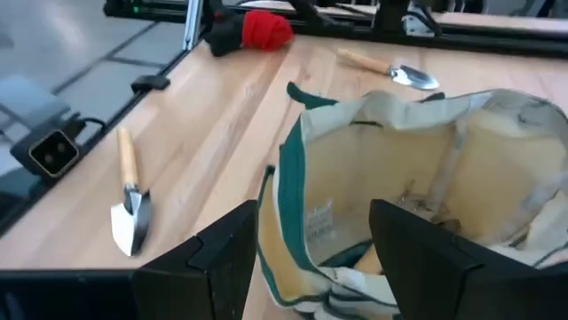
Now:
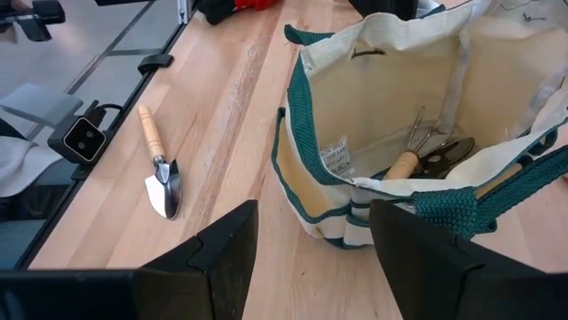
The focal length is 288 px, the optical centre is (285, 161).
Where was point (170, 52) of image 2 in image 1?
[168, 76]
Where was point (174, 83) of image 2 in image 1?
[164, 108]
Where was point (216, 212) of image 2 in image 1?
hidden
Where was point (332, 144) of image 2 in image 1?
[316, 206]
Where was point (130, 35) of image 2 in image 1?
[133, 45]
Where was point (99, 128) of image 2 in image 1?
[74, 141]
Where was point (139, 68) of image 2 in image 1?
[133, 85]
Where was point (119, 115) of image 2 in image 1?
[99, 130]
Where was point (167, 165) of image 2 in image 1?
[139, 195]
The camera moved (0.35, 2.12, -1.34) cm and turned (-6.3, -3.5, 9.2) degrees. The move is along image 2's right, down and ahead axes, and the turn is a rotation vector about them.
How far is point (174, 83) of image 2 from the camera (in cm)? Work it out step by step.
Same point in image 1: (164, 108)
Lens distortion: small
Without the rotation = (164, 108) rotated by (6.3, 3.5, -9.2) degrees = (172, 95)
Shift in y = 95 − 83 = 12 px
Pixels from centre = 95 − 161 = -66 px
Depth = (focal length × move down − pixels from centre × move ahead) / shift = (288 × 2.12 − (-66) × (-1.34)) / 12 = (610.56 − 88.44) / 12 = 522.12 / 12 = 43.5 cm
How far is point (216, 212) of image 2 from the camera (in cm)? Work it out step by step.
Same point in image 1: hidden, so can't triangulate
Depth ≈ 30.0 cm
